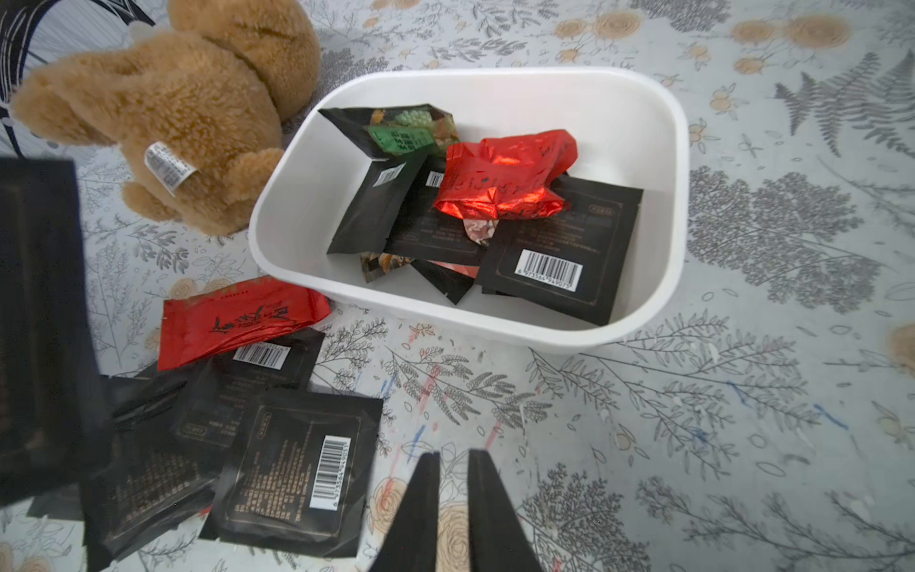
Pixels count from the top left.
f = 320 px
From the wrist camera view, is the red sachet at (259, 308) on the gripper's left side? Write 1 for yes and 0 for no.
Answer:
1
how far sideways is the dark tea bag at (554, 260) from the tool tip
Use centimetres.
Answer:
5.8 centimetres right, approximately.
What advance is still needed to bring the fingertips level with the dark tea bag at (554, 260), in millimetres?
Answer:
Something like 114 millimetres.
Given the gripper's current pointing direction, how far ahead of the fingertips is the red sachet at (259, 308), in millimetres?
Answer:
133 millimetres ahead.
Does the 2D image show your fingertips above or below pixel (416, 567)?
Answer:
The fingertips appear above pixel (416, 567) in the 2D image.
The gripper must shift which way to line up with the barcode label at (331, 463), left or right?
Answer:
Easy: left.
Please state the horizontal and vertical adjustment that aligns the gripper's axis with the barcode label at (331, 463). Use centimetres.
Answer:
Shift 7.2 centimetres left and 8.1 centimetres down.
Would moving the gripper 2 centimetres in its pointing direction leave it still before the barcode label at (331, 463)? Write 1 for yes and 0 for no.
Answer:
1
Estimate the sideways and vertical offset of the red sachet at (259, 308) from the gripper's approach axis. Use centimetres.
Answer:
You'd move 14.0 centimetres left and 2.7 centimetres down.
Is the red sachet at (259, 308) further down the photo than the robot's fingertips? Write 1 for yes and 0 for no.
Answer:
0.
